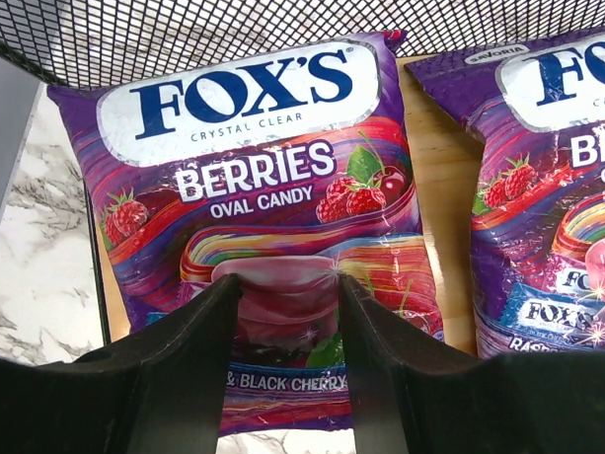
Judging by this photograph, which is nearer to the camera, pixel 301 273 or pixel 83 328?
pixel 301 273

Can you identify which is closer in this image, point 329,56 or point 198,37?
point 329,56

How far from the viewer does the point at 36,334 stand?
0.34 meters

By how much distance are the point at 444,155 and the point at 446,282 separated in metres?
0.06

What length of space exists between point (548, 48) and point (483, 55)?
2.2 cm

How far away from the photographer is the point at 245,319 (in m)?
0.14

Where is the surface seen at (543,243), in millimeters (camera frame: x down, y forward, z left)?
(6, 138, -87)

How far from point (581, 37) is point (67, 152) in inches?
14.23

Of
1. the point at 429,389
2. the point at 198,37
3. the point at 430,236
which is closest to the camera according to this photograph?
the point at 429,389

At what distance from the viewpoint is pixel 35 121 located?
13.15 inches

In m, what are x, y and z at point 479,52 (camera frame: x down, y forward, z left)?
(-0.069, 0.154, -0.070)

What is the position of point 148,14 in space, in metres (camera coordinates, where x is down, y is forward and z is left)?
(-0.180, 0.329, 0.130)

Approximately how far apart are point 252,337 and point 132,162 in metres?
0.08

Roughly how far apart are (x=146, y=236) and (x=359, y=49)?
0.10 meters

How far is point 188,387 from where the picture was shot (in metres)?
0.08

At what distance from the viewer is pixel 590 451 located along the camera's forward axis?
0.094 feet

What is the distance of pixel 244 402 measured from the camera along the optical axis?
0.15 meters

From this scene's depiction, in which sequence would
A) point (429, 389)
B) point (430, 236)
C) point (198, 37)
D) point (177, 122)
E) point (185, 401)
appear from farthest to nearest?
point (198, 37) → point (430, 236) → point (177, 122) → point (185, 401) → point (429, 389)

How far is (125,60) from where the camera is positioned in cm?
33.0

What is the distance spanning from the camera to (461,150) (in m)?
0.16

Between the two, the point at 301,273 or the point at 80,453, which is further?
the point at 301,273

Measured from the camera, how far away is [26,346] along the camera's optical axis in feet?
1.12

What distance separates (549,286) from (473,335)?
0.04 m
